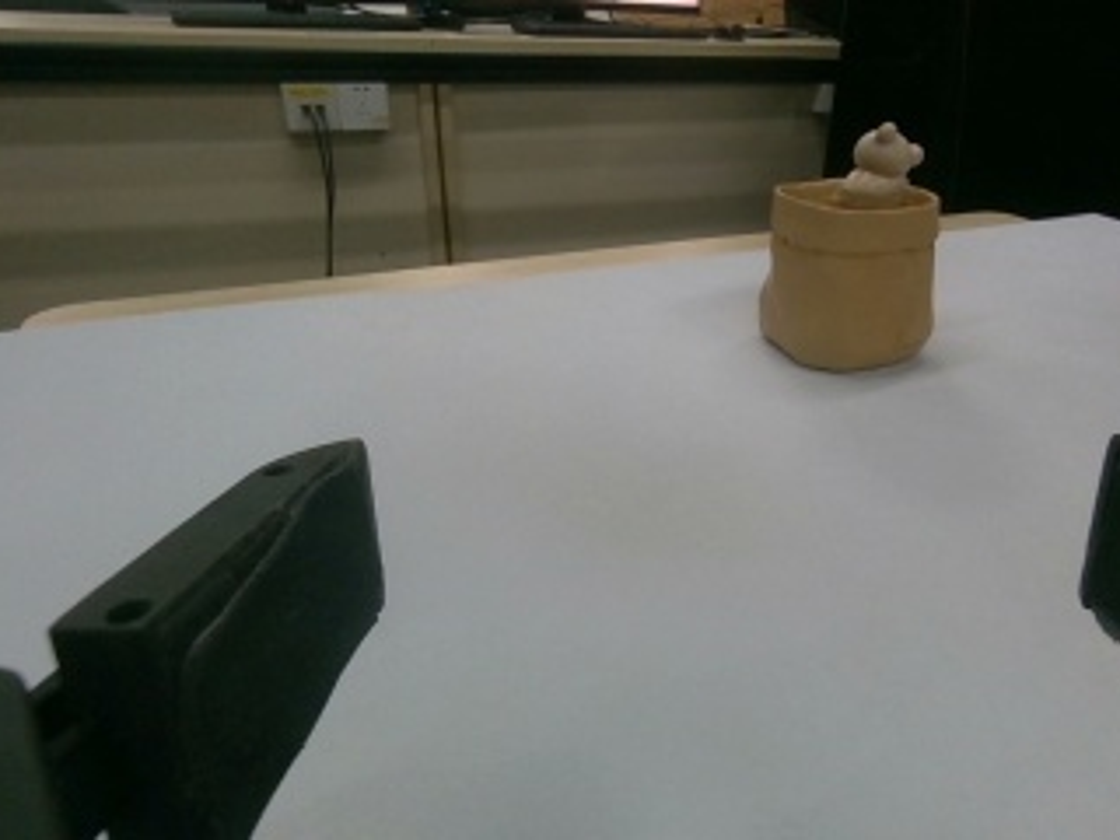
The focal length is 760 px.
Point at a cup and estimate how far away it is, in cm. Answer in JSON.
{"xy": [852, 271], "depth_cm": 33.3}
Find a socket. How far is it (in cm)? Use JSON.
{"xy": [334, 106], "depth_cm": 131.4}
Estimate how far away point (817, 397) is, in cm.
33.6
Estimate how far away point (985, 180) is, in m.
1.312
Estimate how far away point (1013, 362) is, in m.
0.378
